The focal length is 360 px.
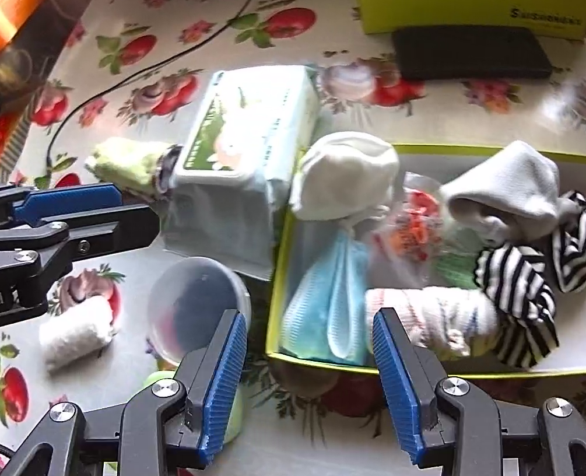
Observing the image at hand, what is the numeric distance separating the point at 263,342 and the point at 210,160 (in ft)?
0.442

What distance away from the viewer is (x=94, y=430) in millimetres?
64

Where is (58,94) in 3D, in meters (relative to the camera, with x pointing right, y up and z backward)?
(-0.369, 0.218, -0.440)

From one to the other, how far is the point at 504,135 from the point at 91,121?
0.493m

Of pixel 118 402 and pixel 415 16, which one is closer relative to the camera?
pixel 118 402

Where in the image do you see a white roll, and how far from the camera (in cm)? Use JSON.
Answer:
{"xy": [77, 334], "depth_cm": 27.5}

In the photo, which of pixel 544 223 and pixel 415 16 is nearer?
pixel 544 223

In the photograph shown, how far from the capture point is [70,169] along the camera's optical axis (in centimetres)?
39.7

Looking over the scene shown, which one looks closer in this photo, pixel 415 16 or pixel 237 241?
pixel 237 241

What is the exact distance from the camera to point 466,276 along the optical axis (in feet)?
0.707

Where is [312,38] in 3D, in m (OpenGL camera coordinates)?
(0.020, 0.227, -0.363)

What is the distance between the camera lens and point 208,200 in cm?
24.4

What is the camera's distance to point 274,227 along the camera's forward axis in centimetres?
23.8

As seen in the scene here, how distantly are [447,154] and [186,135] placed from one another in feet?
0.839

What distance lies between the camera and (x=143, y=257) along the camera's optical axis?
0.312 metres

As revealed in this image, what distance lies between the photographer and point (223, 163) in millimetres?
236

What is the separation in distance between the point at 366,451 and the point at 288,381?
2.92 inches

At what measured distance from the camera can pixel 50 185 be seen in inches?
15.79
